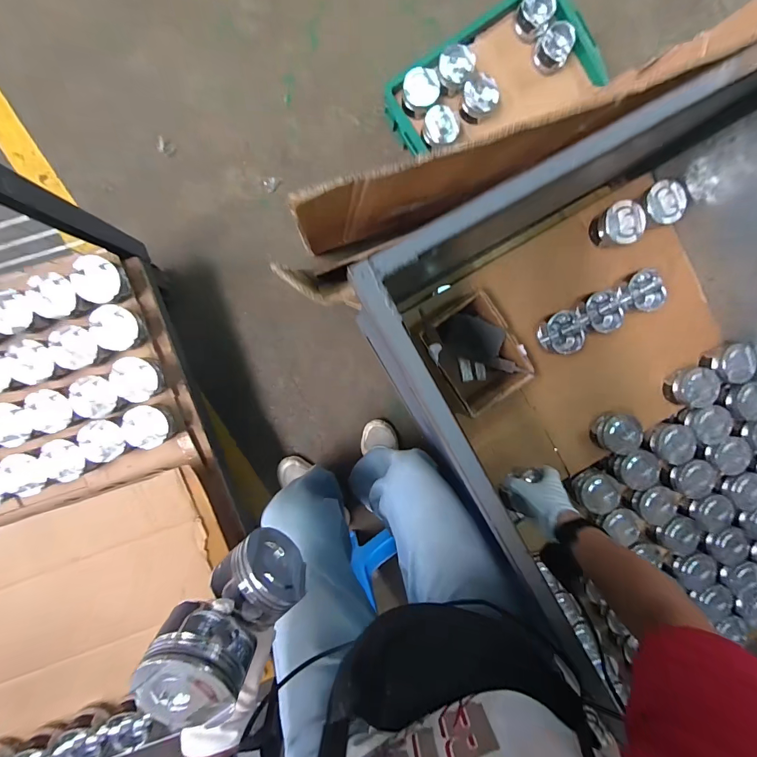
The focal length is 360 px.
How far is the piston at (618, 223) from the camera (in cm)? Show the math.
Endpoints: (589, 225), (646, 225)
Real size ≈ 11.6 cm
Size in the image = 646 - 589 = 57 px
Distance from the camera = focal length * real size / size in the image = 360 * 11.6 / 57 = 73.3 cm
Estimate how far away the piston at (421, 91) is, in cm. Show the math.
Endpoints: (418, 66), (418, 116)
Real size ≈ 11.8 cm
Size in the image = 116 - 66 = 50 px
Distance from the camera = focal length * real size / size in the image = 360 * 11.8 / 50 = 85.0 cm
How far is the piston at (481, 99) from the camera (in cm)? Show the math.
Endpoints: (477, 71), (477, 122)
Real size ≈ 12.1 cm
Size in the image = 122 - 71 = 51 px
Distance from the camera = focal length * real size / size in the image = 360 * 12.1 / 51 = 85.4 cm
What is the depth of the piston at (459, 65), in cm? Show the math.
Endpoints: (455, 43), (455, 93)
Real size ≈ 11.9 cm
Size in the image = 93 - 43 = 50 px
Distance from the camera = focal length * real size / size in the image = 360 * 11.9 / 50 = 85.7 cm
